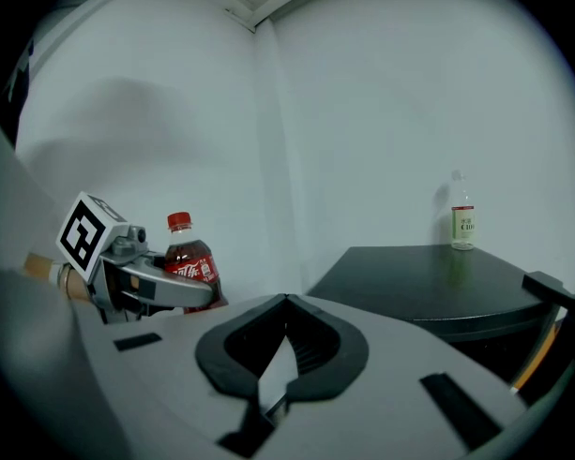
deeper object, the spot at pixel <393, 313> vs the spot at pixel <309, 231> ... The spot at pixel <309, 231>
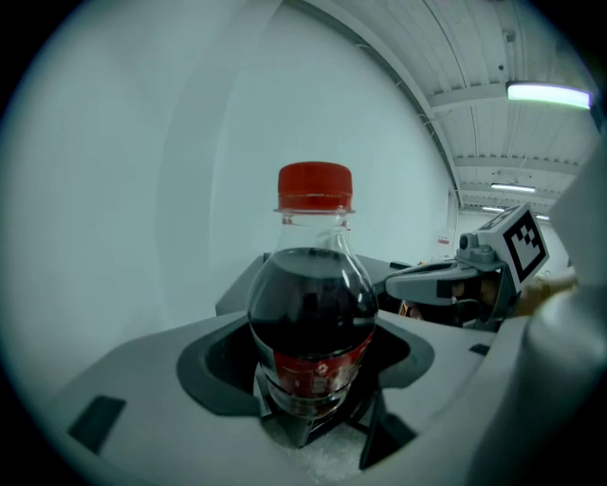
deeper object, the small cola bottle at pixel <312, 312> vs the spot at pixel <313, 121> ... The spot at pixel <313, 121>
